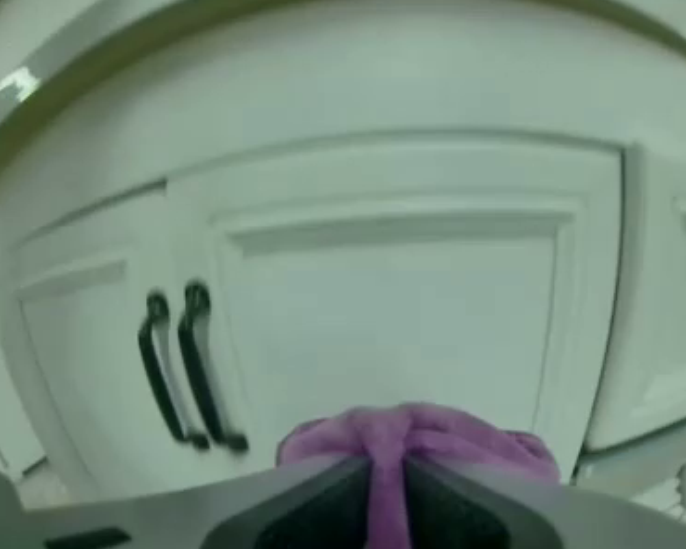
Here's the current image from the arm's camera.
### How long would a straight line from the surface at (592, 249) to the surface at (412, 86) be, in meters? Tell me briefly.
The surface at (412, 86) lies at a distance from the surface at (592, 249) of about 0.143 meters.

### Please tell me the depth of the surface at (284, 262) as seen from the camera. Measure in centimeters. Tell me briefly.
The surface at (284, 262) has a depth from the camera of 16.4 centimeters.

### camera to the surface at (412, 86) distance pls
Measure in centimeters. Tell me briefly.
From the viewpoint of this photo, the surface at (412, 86) is 13.7 centimeters away.

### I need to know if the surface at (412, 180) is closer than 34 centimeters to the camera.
yes

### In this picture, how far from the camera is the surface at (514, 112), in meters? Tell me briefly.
The camera is separated from the surface at (514, 112) by 0.130 meters.

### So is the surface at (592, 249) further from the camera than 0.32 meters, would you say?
no

